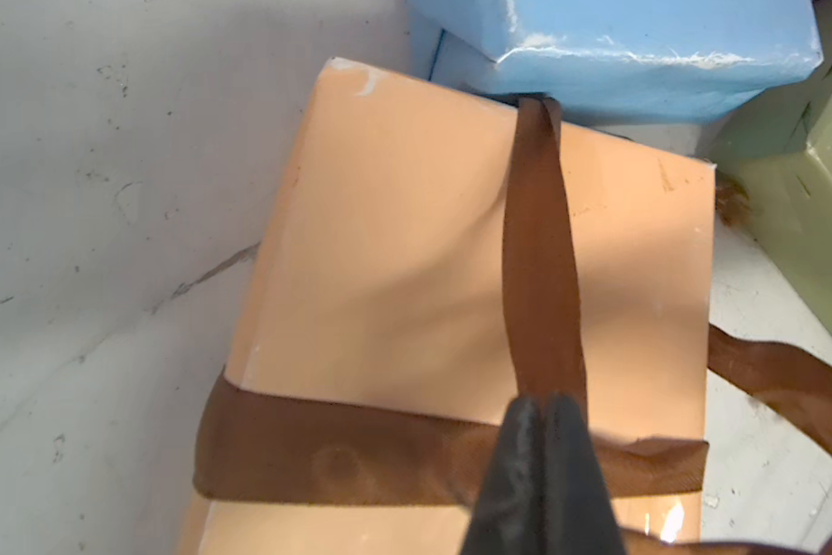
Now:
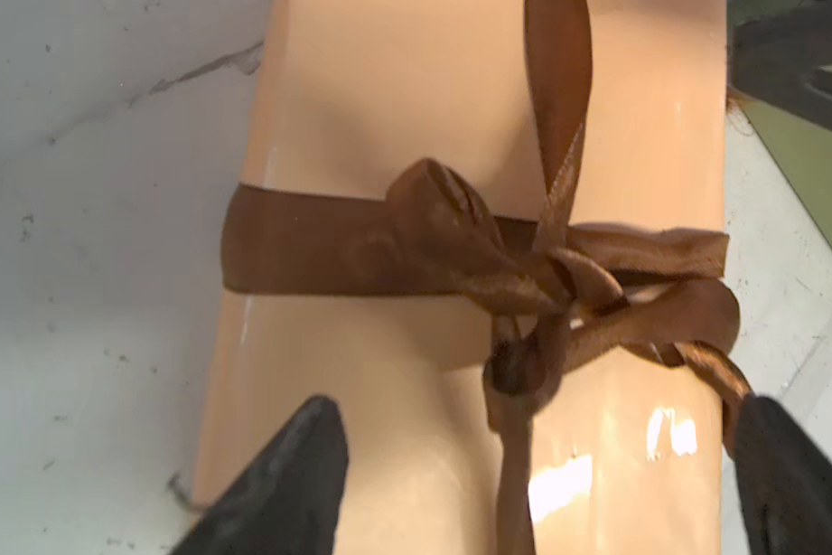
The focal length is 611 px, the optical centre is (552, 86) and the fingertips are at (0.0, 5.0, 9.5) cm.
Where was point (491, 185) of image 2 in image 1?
[465, 388]
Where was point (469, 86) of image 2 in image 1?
[452, 290]
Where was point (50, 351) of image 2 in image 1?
out of view
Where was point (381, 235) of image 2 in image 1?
[346, 444]
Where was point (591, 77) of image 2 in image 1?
[572, 275]
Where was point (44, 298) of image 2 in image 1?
[75, 517]
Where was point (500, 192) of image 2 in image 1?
[472, 395]
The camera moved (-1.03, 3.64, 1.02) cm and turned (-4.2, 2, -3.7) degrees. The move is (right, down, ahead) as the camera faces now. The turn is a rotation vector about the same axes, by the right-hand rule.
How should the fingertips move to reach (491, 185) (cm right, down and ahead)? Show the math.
Same point in image 1: (465, 388)
Lens distortion: small, but non-square pixels can throw off triangulation
Depth ≈ 14.7 cm
Right of the camera ≈ -1.4 cm
Down from the camera ≈ 2.2 cm
Offset = (right, down, depth) − fingertips = (-1.4, 2.2, 14.7) − (0.0, 5.0, 9.5) = (-1.4, -2.8, 5.2) cm
Between the fingers? no
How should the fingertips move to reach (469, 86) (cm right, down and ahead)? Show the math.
Same point in image 1: (452, 290)
Lens distortion: small, but non-square pixels can throw off triangulation
Depth ≈ 14.9 cm
Right of the camera = (x − centre x) × depth / focal length = (469 − 552) × 14.9 / 611 = -2.0 cm
Down from the camera = (y − centre y) × depth / focal length = (86 − 86) × 14.9 / 611 = 0.0 cm
Offset = (right, down, depth) − fingertips = (-2.0, 0.0, 14.9) − (0.0, 5.0, 9.5) = (-2.0, -5.0, 5.4) cm
Between the fingers? no
